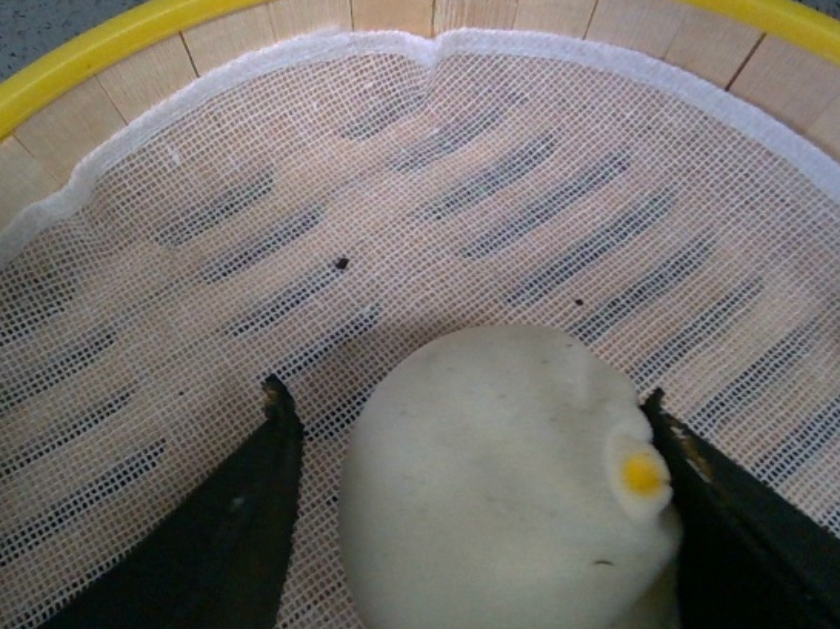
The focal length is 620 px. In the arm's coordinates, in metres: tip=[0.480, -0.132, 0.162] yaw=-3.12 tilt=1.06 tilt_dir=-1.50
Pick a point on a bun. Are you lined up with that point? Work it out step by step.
Bun: at (508, 503)
Going straight down, the gripper lands at: (459, 427)
Error right in the picture ≈ 0.005 m
Error up in the picture ≈ -0.016 m
Picture right, in the arm's axes = (cos(yaw), sin(yaw)) = (cos(-3.12), sin(-3.12)) = (-1.000, -0.022)
Picture up, in the arm's axes = (-sin(yaw), cos(yaw)) = (0.022, -1.000)
Move = error right * picture right + error up * picture up = 0.005 * (-1.000, -0.022) + (-0.016) * (0.022, -1.000) = (-0.005, 0.016) m
Target = tip + move = (0.480, -0.132) + (-0.005, 0.016) = (0.475, -0.116) m
Length of the move = sqrt((-0.005)^2 + 0.016^2) = 0.017 m
Lined up (within 0.02 m)? 0.017 < 0.02, so yes
